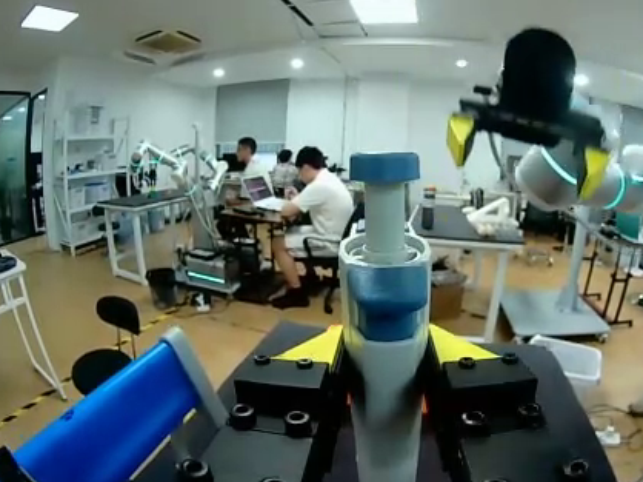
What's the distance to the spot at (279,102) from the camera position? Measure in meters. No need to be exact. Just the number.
5.5
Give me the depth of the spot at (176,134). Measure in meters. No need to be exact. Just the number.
5.3
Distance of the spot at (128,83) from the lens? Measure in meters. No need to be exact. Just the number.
4.0
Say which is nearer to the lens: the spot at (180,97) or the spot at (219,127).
spot at (180,97)
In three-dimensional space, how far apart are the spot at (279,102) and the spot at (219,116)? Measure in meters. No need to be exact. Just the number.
1.4
